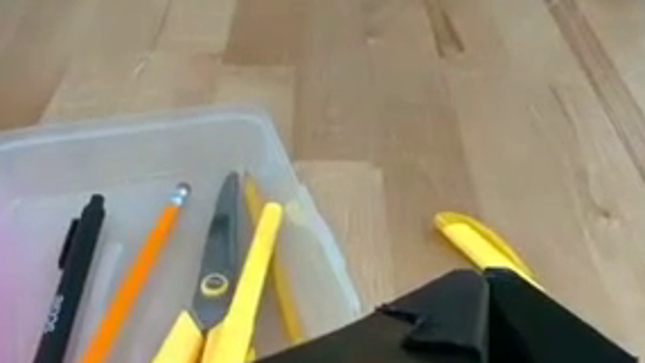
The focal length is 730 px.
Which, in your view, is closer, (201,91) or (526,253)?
(526,253)

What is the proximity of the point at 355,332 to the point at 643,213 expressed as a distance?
12.68 inches

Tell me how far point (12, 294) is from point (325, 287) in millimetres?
127

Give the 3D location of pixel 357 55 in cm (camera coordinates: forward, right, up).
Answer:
(48.3, 2.4, 8.4)

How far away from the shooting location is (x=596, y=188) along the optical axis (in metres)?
0.373

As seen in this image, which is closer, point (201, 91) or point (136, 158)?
point (136, 158)

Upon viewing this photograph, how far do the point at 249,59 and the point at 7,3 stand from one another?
0.191m

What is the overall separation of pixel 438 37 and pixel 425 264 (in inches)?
8.92

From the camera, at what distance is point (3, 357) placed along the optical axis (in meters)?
0.275

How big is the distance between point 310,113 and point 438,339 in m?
0.355

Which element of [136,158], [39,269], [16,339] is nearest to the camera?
[16,339]

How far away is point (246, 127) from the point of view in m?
0.360

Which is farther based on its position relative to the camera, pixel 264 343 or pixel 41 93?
pixel 41 93

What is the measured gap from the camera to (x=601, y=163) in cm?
39.2

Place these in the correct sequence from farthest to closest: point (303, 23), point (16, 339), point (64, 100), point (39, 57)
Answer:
point (303, 23) > point (39, 57) > point (64, 100) > point (16, 339)

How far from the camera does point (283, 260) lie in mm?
318

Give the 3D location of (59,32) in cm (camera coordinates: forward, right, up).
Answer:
(50.2, -17.4, 9.9)

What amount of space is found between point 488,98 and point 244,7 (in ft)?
0.647

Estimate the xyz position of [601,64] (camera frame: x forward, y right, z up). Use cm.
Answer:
(48.0, 18.9, 8.0)

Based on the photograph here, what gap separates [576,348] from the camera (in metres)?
0.075

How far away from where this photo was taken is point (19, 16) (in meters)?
0.519

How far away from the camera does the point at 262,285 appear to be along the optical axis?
30.6cm

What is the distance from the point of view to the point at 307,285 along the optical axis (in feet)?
0.986
